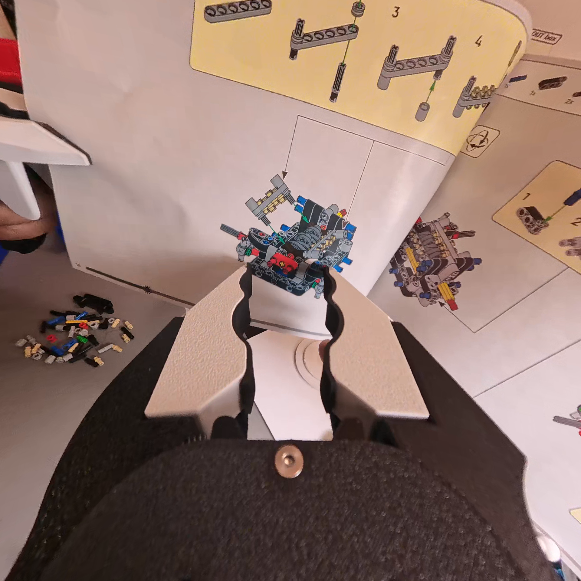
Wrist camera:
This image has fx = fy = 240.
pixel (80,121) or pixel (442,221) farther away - pixel (442,221)
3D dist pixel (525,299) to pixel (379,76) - 14 cm
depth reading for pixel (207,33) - 11 cm
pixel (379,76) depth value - 11 cm
